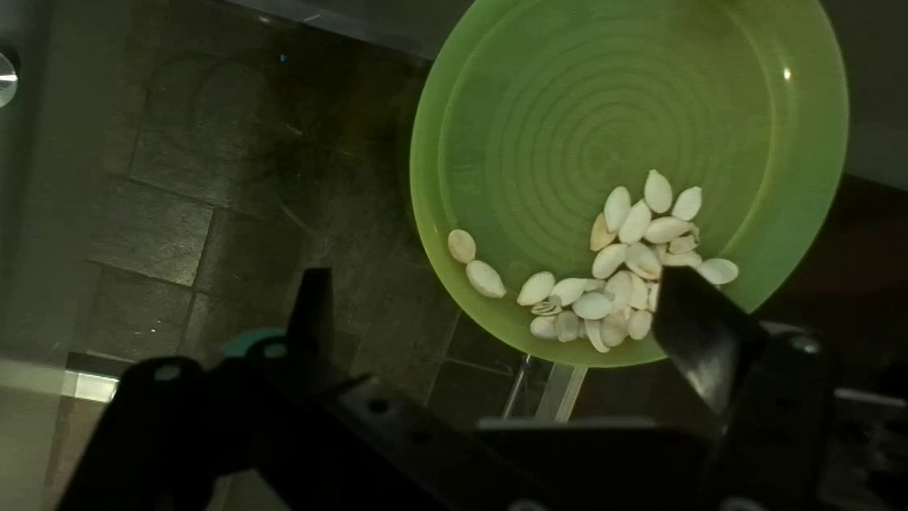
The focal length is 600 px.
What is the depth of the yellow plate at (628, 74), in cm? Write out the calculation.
Physical span ≈ 18.6 cm
Edges: (423, 246), (833, 30)
Span in the image = sqrt((833 - 423)^2 + (246 - 30)^2) = 463 px
Distance from the camera = focal length * physical span / span in the image = 600 * 18.6 / 463 = 24.1 cm
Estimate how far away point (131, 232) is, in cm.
27.0
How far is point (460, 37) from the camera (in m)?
0.24
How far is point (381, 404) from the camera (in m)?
0.09
